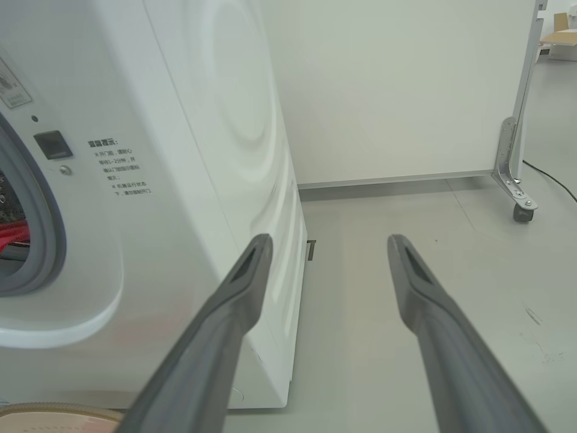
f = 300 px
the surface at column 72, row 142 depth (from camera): 9 in
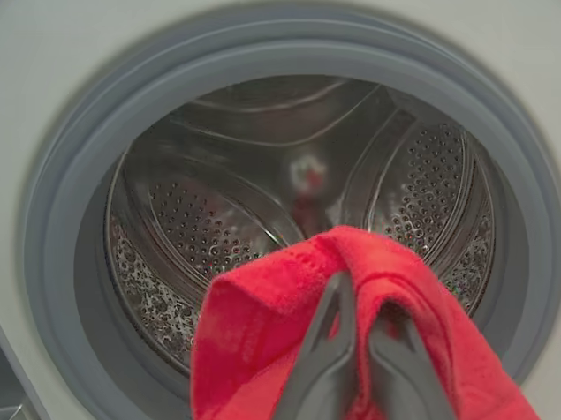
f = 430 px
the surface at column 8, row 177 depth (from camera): 9 in
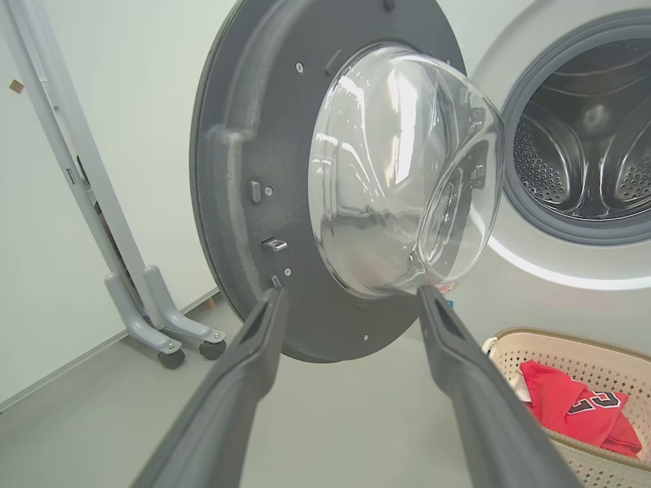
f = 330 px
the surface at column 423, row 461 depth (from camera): 19 in
